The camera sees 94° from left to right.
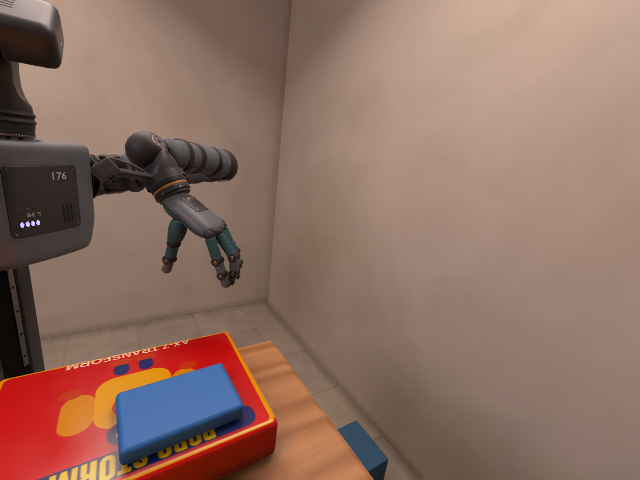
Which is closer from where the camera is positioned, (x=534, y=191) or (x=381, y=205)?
(x=534, y=191)

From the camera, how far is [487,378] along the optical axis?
89.6 cm

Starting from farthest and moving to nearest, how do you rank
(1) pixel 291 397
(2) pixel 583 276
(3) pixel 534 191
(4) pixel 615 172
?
(3) pixel 534 191, (2) pixel 583 276, (4) pixel 615 172, (1) pixel 291 397

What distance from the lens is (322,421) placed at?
0.453m

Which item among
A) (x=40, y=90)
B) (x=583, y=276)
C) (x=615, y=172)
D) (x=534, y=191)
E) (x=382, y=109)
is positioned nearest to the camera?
(x=615, y=172)

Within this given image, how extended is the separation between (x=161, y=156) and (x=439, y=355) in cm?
100.9

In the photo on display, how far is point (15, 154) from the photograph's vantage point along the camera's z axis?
50.0cm

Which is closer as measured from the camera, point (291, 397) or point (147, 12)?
point (291, 397)

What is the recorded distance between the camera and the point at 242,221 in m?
2.026

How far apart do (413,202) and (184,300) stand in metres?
1.598

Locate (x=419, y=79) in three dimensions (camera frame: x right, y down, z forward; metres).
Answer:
(0.343, -0.554, 1.041)

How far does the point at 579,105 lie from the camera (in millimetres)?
686

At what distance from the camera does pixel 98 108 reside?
146.4cm

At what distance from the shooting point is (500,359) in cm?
86.2

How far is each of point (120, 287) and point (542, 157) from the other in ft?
6.673

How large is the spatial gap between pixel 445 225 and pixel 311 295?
94.4 centimetres

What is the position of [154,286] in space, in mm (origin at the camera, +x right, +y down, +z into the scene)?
(-1012, 284, 1845)

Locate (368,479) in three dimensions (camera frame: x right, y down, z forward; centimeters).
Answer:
(6.1, 30.1, 37.9)

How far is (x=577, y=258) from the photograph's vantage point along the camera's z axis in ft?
2.307

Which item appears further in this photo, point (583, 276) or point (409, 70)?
point (409, 70)

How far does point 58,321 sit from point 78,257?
1.233ft

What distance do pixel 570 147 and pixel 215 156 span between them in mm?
811

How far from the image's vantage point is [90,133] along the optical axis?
147.5 cm
